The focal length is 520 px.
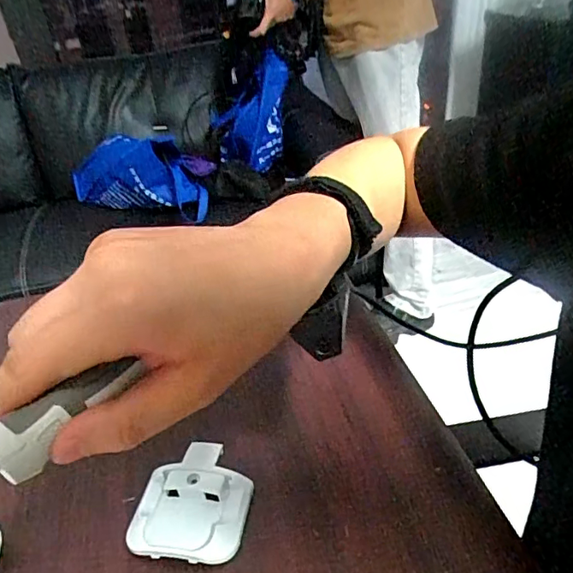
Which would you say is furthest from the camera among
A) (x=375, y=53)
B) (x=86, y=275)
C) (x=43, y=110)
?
(x=43, y=110)

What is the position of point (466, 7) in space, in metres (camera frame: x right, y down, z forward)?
(0.617, -0.958, 1.780)

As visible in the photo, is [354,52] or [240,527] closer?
[240,527]

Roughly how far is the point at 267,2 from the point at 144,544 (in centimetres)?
121.7

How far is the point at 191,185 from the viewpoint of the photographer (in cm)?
146.0

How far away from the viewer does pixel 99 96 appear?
163.3 centimetres

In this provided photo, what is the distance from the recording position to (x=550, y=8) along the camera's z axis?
153.2cm

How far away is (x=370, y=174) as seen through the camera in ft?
1.334

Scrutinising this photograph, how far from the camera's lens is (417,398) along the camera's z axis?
1.339 feet

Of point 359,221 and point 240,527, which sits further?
point 240,527

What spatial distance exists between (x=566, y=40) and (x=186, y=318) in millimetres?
1719

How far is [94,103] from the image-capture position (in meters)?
1.666

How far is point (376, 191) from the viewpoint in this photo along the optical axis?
42.2cm

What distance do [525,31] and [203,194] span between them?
3.448 ft

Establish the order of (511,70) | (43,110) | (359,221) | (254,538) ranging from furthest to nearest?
(43,110) → (511,70) → (254,538) → (359,221)

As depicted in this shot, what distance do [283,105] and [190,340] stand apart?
1394mm

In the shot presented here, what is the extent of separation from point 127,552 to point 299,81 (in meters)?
1.341

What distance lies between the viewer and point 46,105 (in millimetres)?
1755

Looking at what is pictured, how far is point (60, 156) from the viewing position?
1856 mm

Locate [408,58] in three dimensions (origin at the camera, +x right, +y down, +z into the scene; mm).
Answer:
(289, -541, 1231)

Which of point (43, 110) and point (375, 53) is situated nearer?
point (375, 53)

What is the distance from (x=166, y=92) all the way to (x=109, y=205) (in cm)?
38.5

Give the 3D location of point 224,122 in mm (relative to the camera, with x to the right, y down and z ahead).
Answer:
(-192, -506, 1604)
